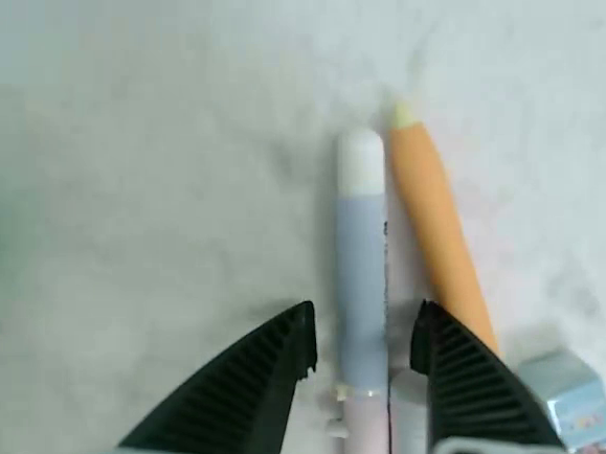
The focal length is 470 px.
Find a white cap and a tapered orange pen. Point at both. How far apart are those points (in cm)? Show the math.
White cap: pixel (361, 159), depth ~ 11.1 cm
Tapered orange pen: pixel (424, 187), depth ~ 11.4 cm
Difference across the image ~ 1.7 cm
Depth difference = 11.4 - 11.1 = 0.3 cm
Distance = sqrt(difference across the image**2 + depth difference**2) = sqrt(1.7**2 + 0.3**2) = 1.7 cm
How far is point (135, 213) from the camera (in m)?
0.114
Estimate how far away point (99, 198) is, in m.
0.113
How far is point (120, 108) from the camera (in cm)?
10.9
